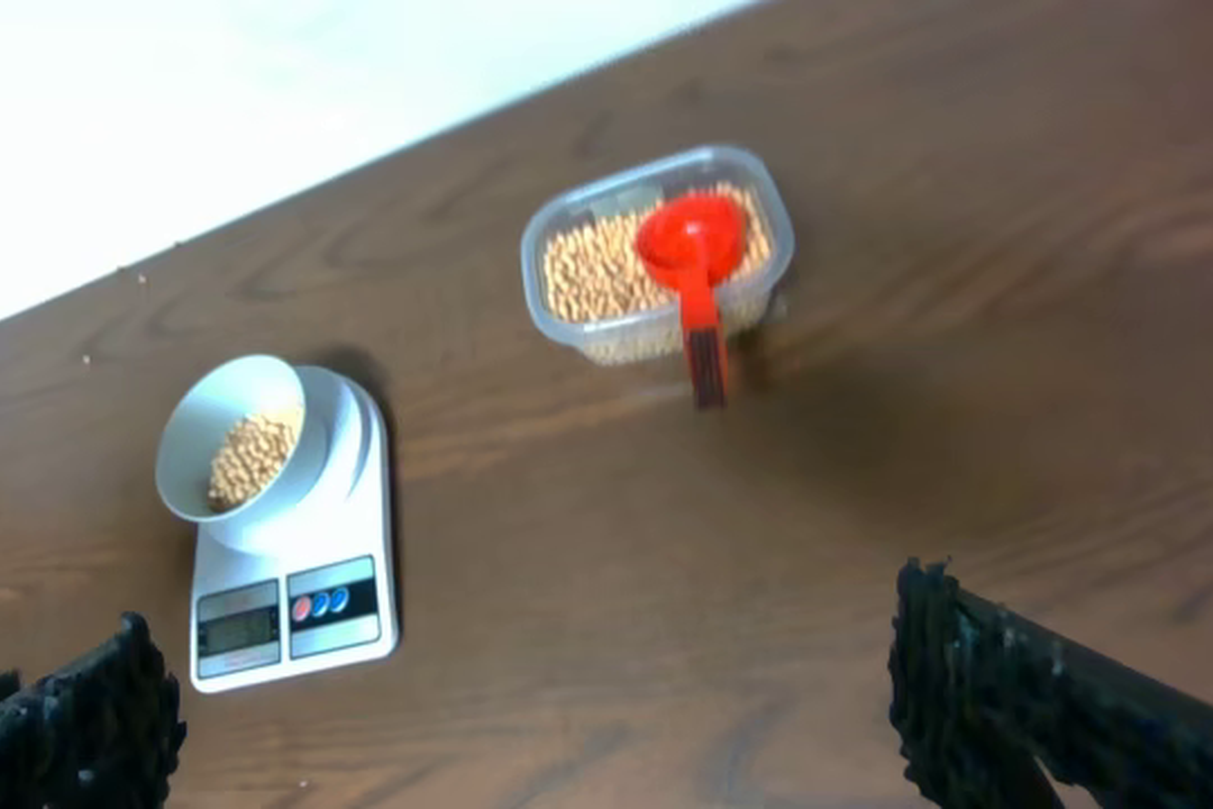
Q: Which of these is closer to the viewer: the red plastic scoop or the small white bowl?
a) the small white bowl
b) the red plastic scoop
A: b
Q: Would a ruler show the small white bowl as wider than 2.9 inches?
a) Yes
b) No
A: a
